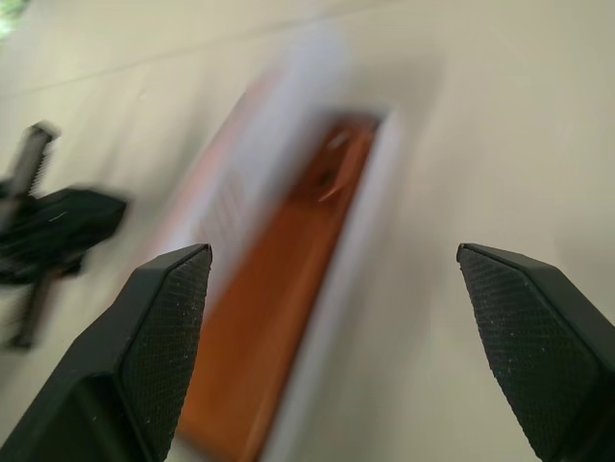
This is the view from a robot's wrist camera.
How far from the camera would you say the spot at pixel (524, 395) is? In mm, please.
Around 73 millimetres.

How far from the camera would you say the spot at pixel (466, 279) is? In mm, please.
Around 102 millimetres.

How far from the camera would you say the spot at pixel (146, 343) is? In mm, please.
Around 63 millimetres.

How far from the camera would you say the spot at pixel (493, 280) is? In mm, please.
Around 87 millimetres.

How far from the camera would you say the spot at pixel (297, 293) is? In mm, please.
Around 158 millimetres.

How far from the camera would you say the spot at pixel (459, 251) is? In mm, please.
Around 107 millimetres.

